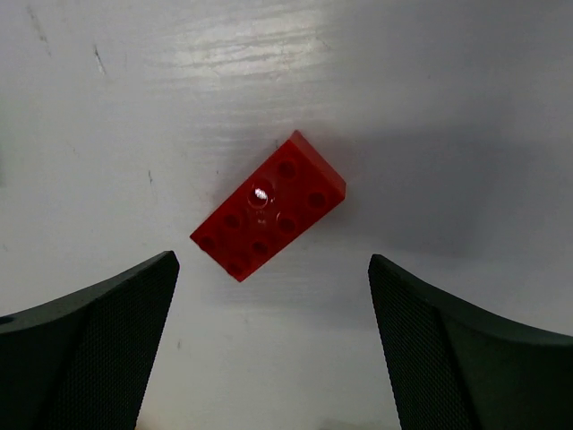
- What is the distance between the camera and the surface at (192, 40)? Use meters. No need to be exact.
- 0.14 m
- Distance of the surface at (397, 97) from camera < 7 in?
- Yes
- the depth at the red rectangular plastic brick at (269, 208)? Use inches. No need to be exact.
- 5 in
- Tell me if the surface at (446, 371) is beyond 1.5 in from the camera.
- Yes
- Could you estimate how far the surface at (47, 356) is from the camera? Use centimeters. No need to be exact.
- 7 cm
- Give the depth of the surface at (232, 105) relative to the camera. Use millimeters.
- 146 mm
